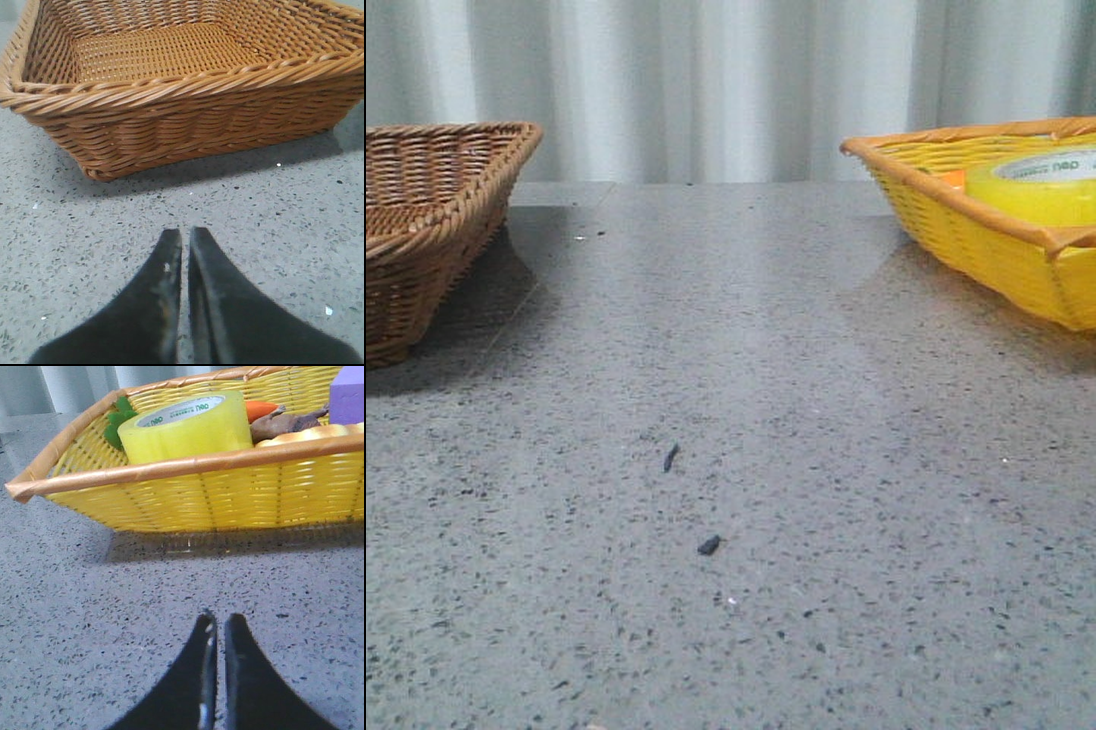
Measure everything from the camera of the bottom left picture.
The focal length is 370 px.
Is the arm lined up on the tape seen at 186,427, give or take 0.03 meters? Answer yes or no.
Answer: No.
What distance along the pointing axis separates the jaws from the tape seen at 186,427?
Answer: 19.4 centimeters.
